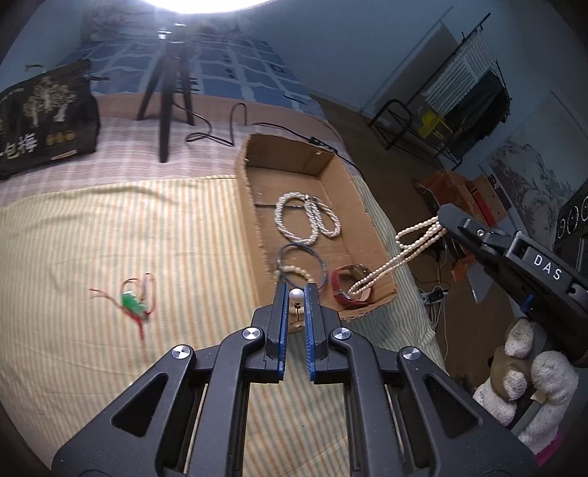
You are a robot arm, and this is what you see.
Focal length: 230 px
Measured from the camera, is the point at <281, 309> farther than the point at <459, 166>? No.
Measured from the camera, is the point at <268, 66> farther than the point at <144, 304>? Yes.
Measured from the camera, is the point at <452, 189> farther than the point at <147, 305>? Yes.
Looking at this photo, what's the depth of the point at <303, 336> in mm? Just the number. 248
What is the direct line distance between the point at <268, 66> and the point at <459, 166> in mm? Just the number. 2884
